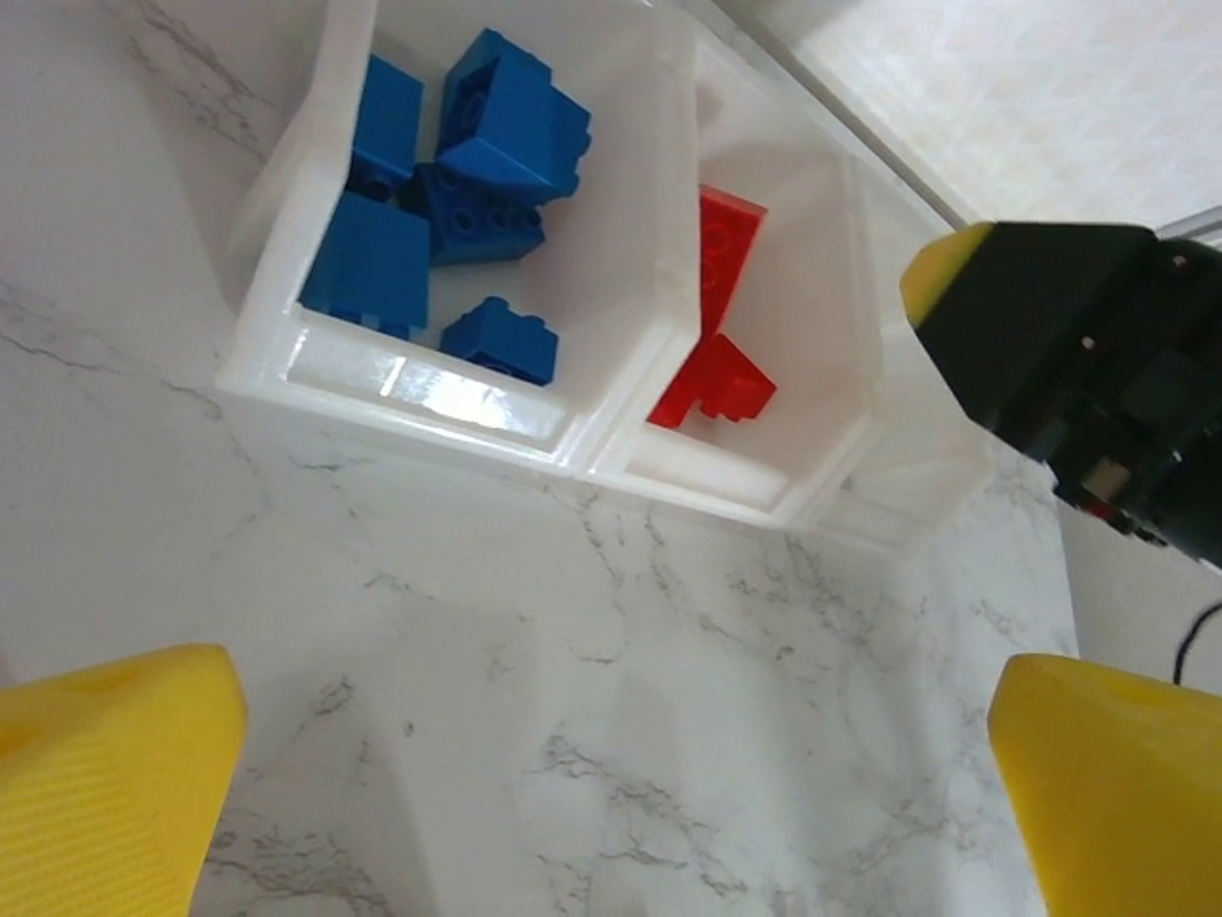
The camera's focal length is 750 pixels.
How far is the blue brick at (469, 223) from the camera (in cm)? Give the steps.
True span: about 3.0 cm
Edges: (452, 262), (486, 187)
Span in pixels = sqrt((486 - 452)^2 + (262 - 187)^2) = 82 px
Distance from the camera = focal length * true span / span in pixels = 750 * 3.0 / 82 = 27.4 cm
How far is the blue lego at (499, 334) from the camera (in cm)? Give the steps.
True span: about 3.5 cm
Edges: (459, 320), (555, 355)
Span in pixels = sqrt((555 - 459)^2 + (355 - 320)^2) = 102 px
Distance from the camera = focal length * true span / span in pixels = 750 * 3.5 / 102 = 25.7 cm
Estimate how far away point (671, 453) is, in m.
0.28
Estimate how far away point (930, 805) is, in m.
0.43
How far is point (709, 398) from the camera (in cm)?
33.5
